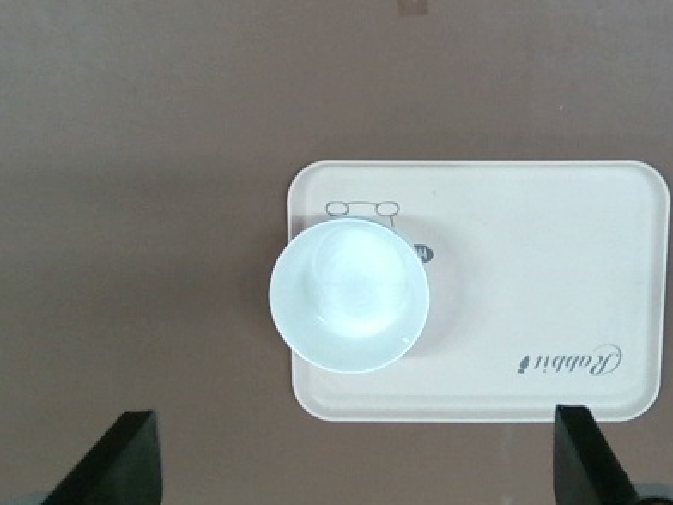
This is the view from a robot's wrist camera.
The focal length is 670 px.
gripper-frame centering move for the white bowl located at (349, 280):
Left 0.032 meters, down 0.060 meters.
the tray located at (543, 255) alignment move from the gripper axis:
Right 0.125 meters, down 0.041 meters.
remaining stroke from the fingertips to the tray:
0.378 meters.
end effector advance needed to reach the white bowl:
0.365 meters.
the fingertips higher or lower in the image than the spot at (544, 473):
Higher.
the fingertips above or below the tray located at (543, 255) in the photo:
Below.
